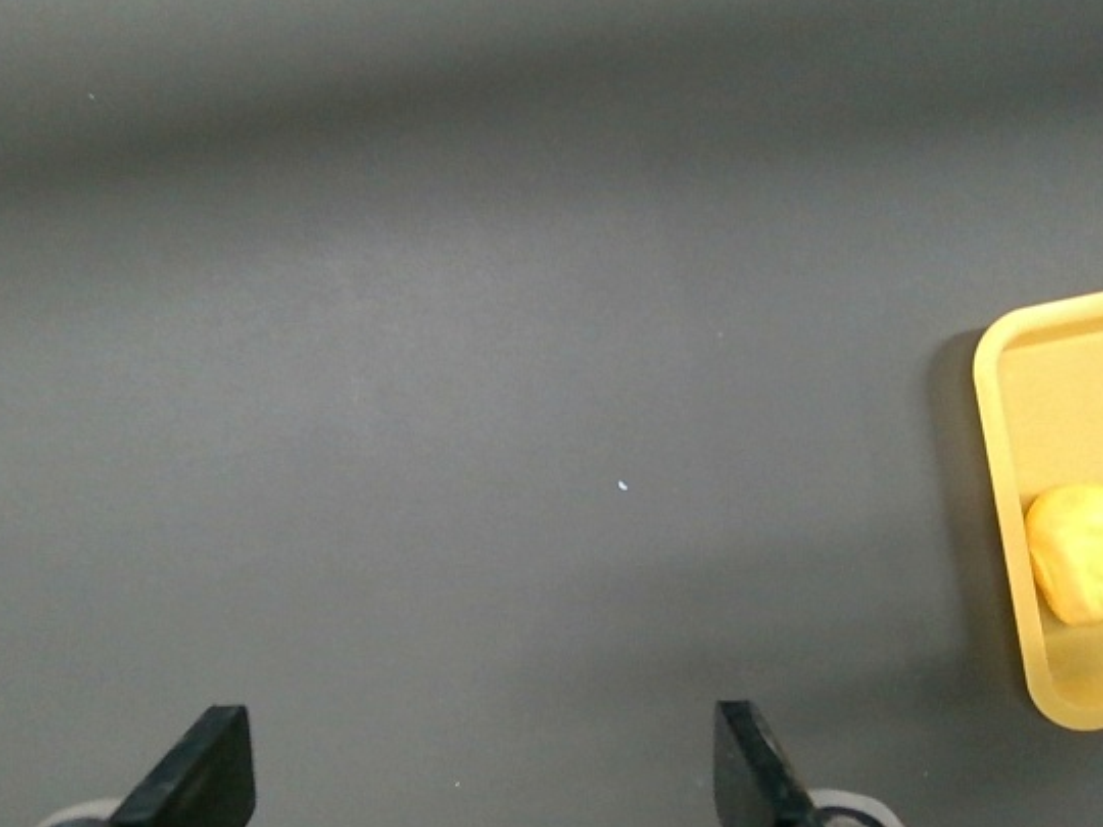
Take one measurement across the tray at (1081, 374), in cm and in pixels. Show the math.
True size ≈ 26.6 cm
Opposite edges: (1078, 297), (1078, 727)
Apparent size = 727 − 297 = 430 px
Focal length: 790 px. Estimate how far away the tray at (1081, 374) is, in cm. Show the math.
Depth = focal length × true size / apparent size = 790 × 26.6 / 430 = 48.9 cm
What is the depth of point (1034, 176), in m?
0.500
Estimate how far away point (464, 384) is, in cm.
51.4
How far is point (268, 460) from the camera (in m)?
0.518
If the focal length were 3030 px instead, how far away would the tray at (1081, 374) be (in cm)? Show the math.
Depth = focal length × true size / apparent size = 3030 × 26.6 / 430 = 187.4 cm
